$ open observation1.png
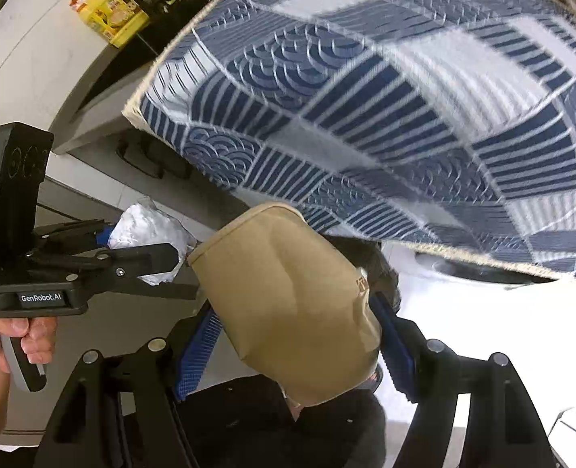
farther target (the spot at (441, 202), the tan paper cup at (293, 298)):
the spot at (441, 202)
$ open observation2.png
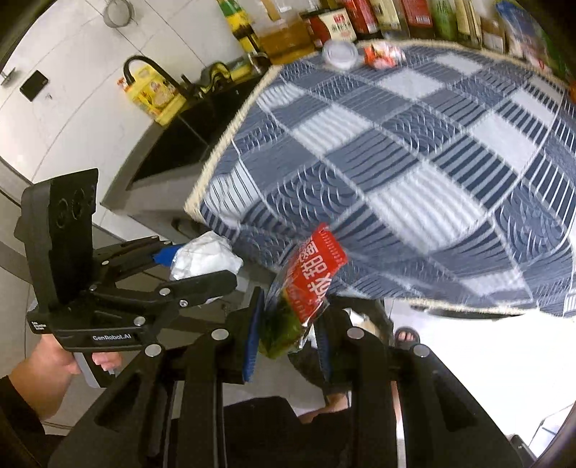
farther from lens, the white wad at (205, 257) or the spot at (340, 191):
the spot at (340, 191)
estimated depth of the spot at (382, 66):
23.4 cm
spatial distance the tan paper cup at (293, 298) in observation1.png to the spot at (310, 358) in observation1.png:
2.4 cm
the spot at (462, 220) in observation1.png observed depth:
20.9 cm
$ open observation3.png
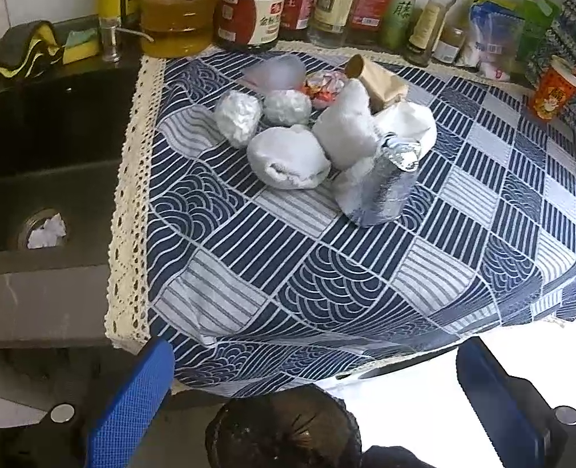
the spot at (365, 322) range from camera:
30.9 cm
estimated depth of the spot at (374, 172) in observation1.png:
19.8 cm
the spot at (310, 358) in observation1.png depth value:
8.4 cm
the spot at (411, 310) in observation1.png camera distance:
78.0 cm
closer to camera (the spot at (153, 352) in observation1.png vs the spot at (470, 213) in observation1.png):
the spot at (153, 352) in observation1.png
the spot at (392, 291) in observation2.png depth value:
35.6 cm
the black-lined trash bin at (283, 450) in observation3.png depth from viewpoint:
55.6 cm
